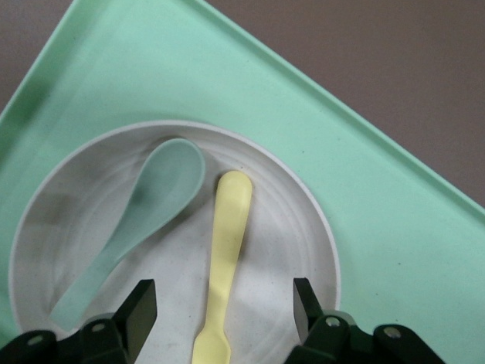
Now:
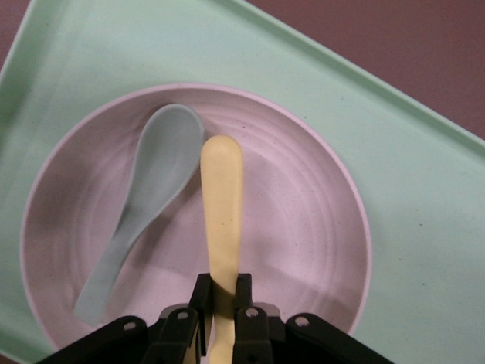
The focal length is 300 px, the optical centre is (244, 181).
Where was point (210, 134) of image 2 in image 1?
[210, 169]
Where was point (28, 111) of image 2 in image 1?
[42, 115]
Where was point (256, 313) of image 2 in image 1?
on the gripper
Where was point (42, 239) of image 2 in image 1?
[34, 240]
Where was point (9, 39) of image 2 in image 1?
[38, 45]
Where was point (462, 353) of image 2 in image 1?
out of view
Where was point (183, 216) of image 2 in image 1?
[173, 238]
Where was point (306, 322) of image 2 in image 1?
on the gripper
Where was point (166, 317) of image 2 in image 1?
on the gripper
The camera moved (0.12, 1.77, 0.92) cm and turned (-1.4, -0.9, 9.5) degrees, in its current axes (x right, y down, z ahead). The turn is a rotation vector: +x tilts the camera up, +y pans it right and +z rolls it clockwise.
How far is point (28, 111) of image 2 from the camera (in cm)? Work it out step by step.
In image 1: (42, 115)
Lens distortion: small
With the camera's turn undone = (42, 115) rotated by (1.4, 0.9, -9.5) degrees = (39, 142)
Disparity in y = 142 - 111 = 31 px
Pixels from centre = 142 - 181 = -39 px
Depth = (focal length * move down - pixels from centre * move ahead) / disparity = (300 * 1.77 - (-39) * 0.92) / 31 = (531 - (-35.88)) / 31 = 566.88 / 31 = 18.3 cm
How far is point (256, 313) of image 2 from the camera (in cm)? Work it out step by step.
In image 1: it moves with the camera, so can't triangulate
Depth ~ 11.7 cm
